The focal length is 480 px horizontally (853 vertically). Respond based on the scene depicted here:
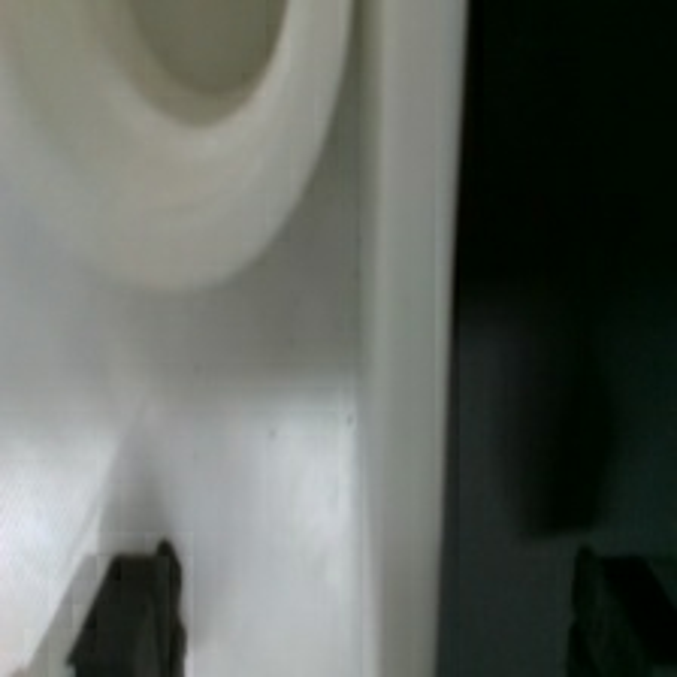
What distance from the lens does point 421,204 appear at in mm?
75

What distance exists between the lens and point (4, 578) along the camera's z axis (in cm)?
10.0

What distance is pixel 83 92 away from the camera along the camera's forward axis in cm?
7.1
